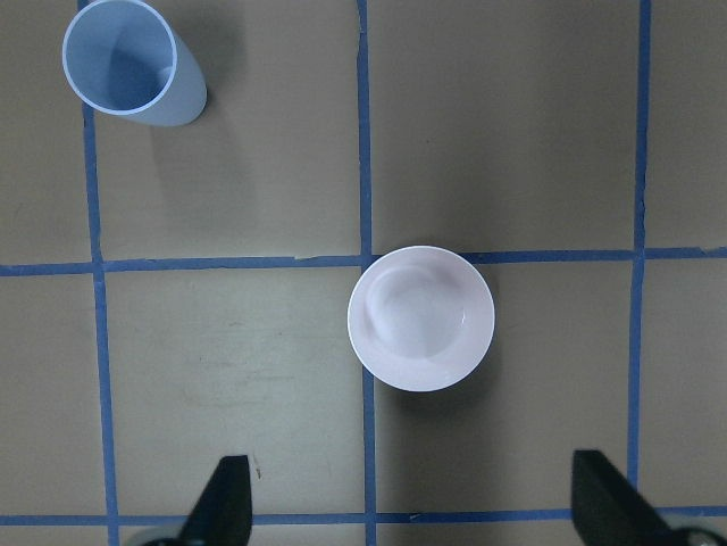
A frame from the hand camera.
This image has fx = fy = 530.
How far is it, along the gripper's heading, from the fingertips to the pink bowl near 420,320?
30.9 cm

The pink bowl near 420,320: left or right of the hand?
right

